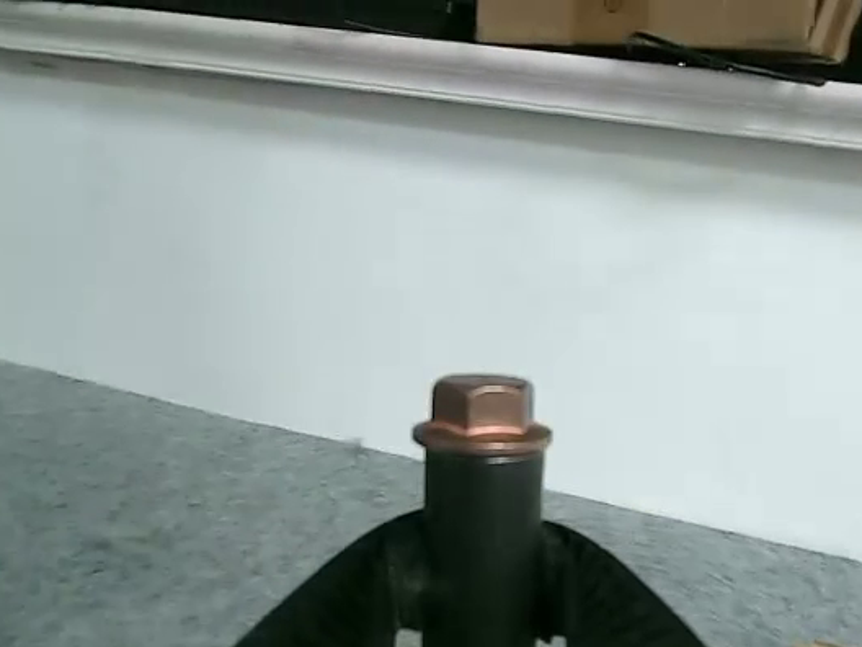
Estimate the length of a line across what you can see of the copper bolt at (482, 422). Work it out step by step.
Physical span ≈ 1.1 cm
Edge pixels: (482, 374), (482, 453)
Span in pixels = 453 - 374 = 79 px
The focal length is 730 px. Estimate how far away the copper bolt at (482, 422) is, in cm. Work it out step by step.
Distance from the camera = focal length * physical span / span in pixels = 730 * 1.1 / 79 = 10.2 cm
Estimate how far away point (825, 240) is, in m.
0.411
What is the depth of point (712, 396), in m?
0.453
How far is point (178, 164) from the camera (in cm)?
50.3
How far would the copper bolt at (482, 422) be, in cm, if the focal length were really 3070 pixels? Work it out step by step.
Distance from the camera = focal length * physical span / span in pixels = 3070 * 1.1 / 79 = 42.7 cm
